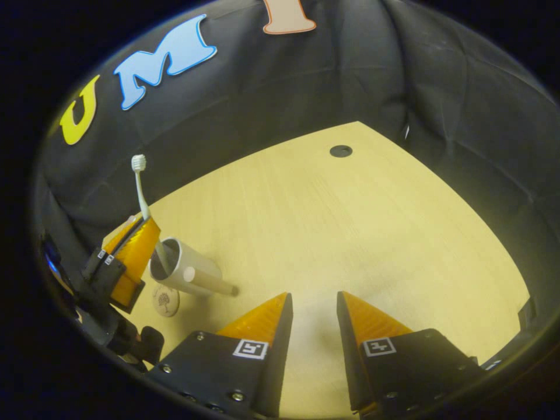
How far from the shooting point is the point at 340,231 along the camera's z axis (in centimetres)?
28.7

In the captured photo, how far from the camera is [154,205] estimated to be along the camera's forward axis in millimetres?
550

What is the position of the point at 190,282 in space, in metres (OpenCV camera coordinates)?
(-0.112, 0.095, 0.192)

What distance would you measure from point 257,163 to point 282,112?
19.7 cm

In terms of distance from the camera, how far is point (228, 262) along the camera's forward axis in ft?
1.03

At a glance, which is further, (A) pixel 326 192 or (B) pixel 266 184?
(B) pixel 266 184

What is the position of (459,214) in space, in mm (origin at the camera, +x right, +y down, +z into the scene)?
(322, 6, 221)

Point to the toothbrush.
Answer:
(140, 187)

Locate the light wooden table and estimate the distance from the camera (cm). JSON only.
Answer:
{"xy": [359, 234], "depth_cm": 27.4}

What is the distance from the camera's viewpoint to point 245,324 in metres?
0.10

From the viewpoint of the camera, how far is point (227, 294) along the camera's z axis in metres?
0.27

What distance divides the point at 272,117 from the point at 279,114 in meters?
0.02

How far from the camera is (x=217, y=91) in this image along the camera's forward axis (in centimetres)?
39.6

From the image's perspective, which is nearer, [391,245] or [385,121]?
[391,245]

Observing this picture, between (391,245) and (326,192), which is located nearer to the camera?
(391,245)

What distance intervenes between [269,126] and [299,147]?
0.13 meters

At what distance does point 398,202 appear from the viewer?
0.939ft

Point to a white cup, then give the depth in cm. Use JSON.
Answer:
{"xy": [193, 273], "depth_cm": 19.7}

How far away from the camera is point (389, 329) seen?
7.1 cm

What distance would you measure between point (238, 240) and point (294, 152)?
298 mm

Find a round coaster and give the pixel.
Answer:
[165, 300]
